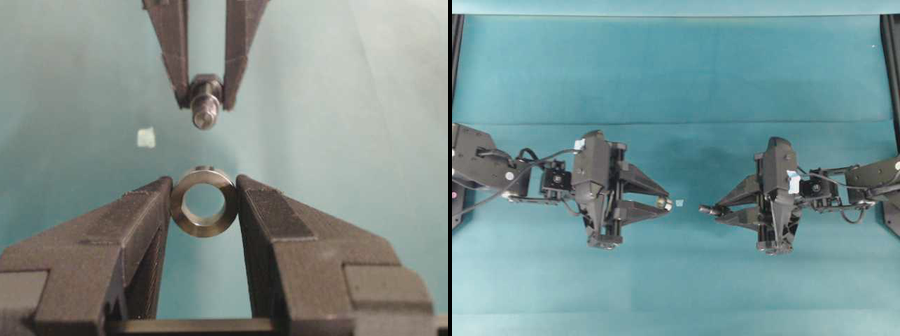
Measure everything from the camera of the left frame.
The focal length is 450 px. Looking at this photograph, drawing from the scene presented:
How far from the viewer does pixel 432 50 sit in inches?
15.72

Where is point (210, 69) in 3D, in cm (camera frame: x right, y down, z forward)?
(-1.0, -7.4, 33.7)

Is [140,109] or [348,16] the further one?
[348,16]

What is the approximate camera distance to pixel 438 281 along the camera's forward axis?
0.289 m

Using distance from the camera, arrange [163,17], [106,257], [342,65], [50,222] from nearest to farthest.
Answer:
[106,257]
[163,17]
[50,222]
[342,65]

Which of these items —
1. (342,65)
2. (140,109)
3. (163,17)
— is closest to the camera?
(163,17)

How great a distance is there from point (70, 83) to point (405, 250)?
257mm

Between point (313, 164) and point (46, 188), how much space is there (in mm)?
178

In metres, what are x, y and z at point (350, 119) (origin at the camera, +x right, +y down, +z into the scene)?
(0.096, -0.037, 0.342)

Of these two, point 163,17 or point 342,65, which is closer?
point 163,17

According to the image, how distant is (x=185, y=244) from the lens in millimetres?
273

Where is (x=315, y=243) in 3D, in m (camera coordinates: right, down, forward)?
(0.020, 0.016, 0.097)

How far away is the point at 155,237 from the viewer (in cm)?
13.9

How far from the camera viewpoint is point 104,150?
0.296 m

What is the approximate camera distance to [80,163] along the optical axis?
0.289 metres

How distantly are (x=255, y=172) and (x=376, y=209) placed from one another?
0.281 feet

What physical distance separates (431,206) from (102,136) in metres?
0.233

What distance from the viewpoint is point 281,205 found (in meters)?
0.125

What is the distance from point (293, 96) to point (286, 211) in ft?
0.782

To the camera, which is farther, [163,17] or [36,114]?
[36,114]

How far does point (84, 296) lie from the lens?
8.0cm

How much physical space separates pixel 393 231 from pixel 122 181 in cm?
18.2

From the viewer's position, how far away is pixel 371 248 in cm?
9.5
